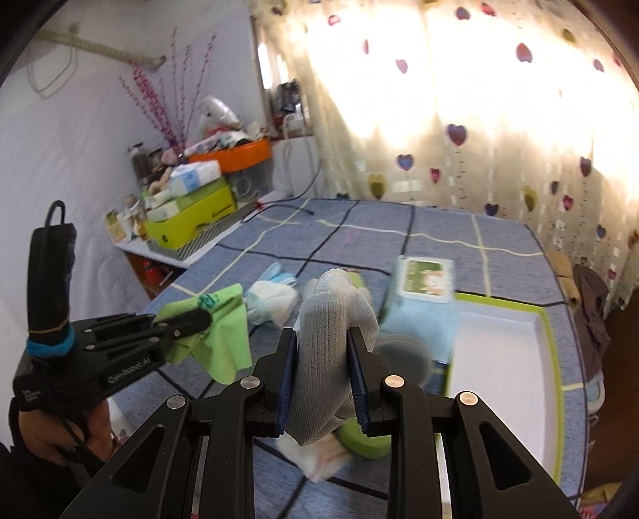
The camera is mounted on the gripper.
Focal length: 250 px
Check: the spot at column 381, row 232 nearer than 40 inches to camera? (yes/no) yes
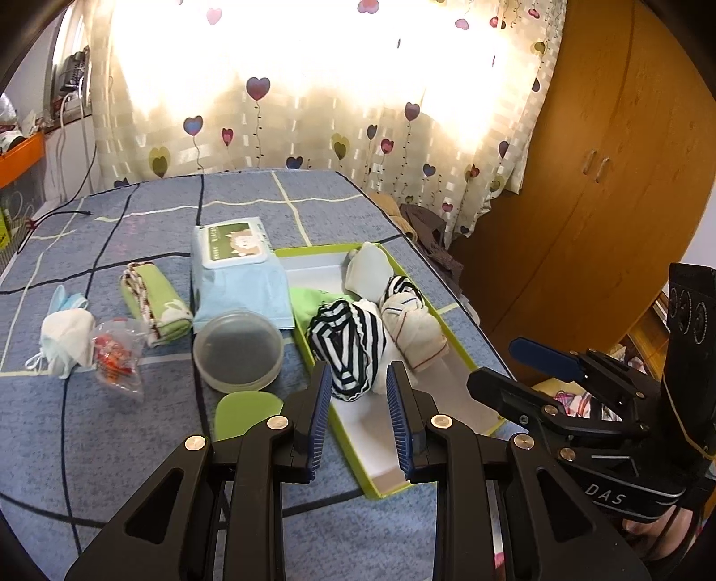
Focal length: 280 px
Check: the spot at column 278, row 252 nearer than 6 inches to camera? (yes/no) no
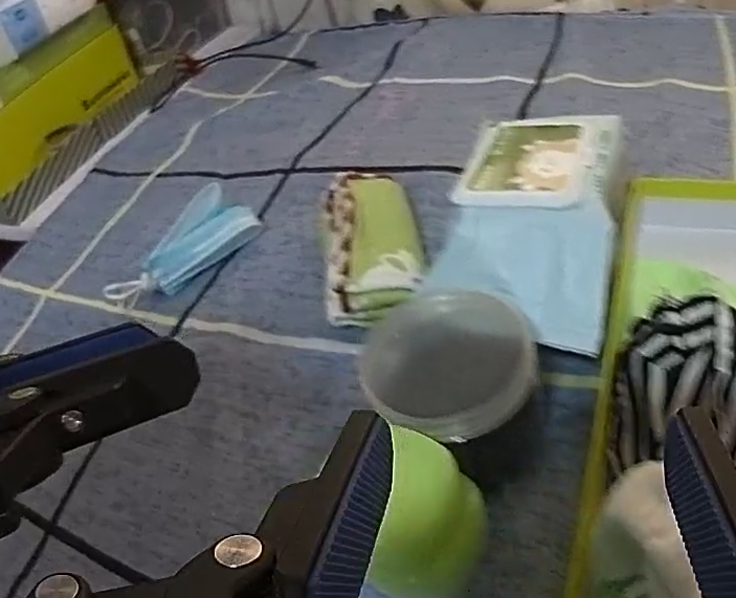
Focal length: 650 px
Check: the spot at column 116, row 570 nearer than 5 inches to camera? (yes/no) no
